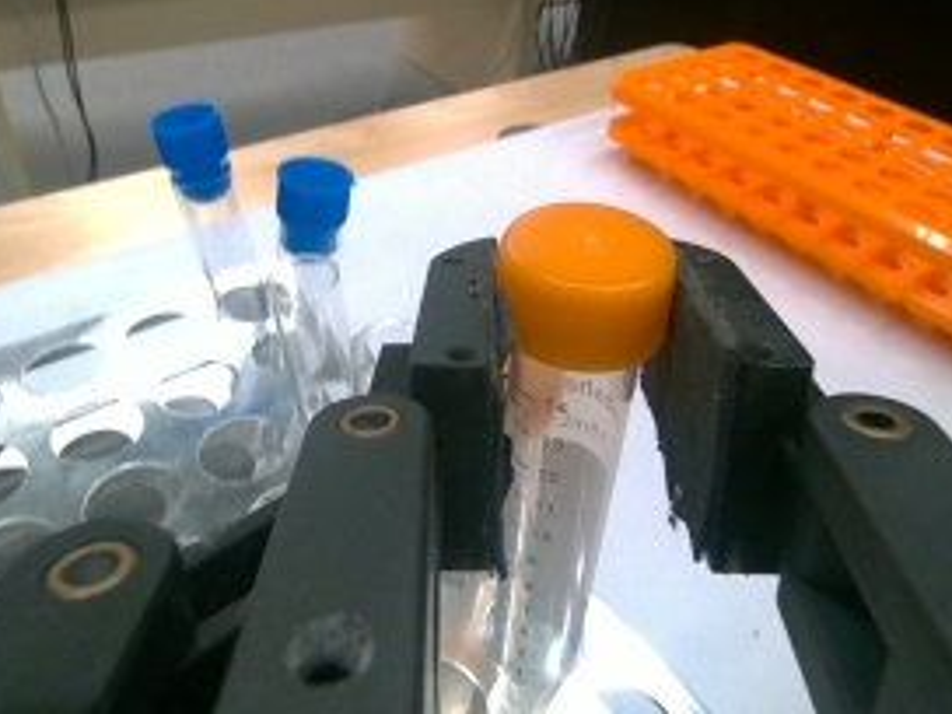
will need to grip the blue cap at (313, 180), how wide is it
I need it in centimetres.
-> 1.5cm
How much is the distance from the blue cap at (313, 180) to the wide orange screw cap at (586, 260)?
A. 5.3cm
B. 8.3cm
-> B
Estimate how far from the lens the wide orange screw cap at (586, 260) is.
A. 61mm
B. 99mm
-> B
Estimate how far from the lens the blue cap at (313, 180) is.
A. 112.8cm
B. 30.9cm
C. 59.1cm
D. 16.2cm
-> D
